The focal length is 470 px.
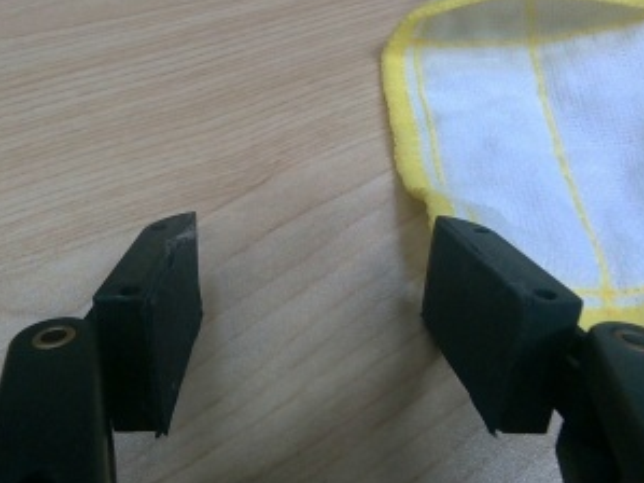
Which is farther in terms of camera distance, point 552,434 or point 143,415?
point 552,434

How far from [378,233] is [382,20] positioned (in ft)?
0.276

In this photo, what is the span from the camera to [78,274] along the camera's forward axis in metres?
0.106

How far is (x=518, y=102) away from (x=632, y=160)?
0.032 meters

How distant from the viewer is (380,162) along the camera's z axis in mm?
131

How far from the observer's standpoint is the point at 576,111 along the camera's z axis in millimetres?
138

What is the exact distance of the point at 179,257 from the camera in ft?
0.265

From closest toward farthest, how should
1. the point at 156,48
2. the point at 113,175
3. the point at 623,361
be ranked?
the point at 623,361
the point at 113,175
the point at 156,48

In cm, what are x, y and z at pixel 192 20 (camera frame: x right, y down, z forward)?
(-4.4, -7.5, 15.3)

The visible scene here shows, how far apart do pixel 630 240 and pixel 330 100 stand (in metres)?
0.085

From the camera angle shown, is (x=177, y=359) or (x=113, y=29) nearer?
(x=177, y=359)

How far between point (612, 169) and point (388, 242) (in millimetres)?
63

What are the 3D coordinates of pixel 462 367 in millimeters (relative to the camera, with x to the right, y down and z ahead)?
(25, 23, 87)

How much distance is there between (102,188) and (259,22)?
7.9cm

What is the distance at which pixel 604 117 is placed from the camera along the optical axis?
0.135m

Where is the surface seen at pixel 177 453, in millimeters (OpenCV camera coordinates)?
(-29, 42, 91)

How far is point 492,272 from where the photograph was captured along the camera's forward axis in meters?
0.077

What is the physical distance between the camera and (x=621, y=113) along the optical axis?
0.441 ft

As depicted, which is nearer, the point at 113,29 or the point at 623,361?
the point at 623,361

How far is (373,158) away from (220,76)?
0.054 metres

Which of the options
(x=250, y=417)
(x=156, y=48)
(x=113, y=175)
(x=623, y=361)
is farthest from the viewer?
(x=156, y=48)

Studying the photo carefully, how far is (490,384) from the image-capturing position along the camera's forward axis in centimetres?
7.9

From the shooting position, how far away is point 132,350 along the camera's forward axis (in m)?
0.066
